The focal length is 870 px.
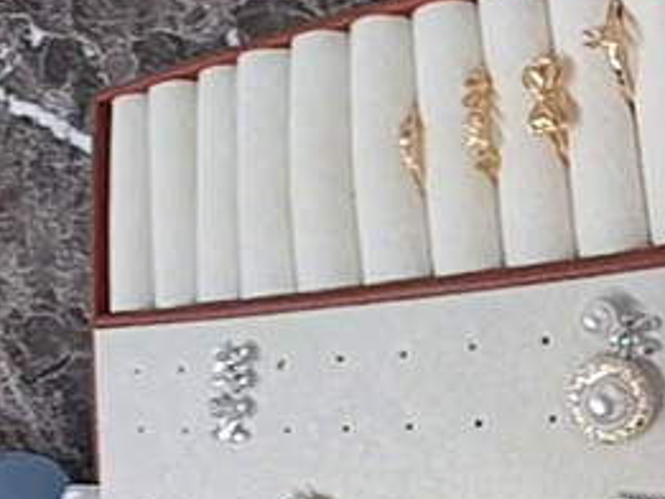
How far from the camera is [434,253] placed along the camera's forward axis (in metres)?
0.168

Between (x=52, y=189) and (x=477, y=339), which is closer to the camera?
(x=477, y=339)

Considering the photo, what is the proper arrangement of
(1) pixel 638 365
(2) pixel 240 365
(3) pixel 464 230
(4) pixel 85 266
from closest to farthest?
(1) pixel 638 365
(3) pixel 464 230
(2) pixel 240 365
(4) pixel 85 266

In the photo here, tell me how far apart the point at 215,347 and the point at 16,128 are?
0.137 metres

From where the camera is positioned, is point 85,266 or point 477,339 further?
point 85,266

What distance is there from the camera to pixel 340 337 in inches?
6.92

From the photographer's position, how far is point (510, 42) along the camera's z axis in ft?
0.534

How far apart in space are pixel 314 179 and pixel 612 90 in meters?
0.065

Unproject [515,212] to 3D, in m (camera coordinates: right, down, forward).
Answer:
(0.034, -0.007, 0.159)

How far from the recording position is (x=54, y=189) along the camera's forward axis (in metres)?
0.268

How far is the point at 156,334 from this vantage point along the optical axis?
0.669 ft

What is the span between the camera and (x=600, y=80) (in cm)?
15.3

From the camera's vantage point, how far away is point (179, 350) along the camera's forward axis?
0.199 meters

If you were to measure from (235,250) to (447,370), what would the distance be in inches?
2.30

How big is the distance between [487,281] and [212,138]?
78mm

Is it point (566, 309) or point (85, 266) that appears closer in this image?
point (566, 309)

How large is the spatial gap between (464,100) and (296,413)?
0.073 metres

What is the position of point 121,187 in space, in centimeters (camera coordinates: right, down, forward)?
(-5.4, -1.5, 21.8)

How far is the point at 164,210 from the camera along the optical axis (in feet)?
0.682

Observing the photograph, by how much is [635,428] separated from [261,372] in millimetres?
81

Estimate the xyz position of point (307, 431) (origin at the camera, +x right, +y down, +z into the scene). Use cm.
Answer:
(-0.6, 3.8, 17.8)

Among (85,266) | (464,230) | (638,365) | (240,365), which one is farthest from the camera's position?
(85,266)

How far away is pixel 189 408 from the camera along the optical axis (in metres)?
0.196
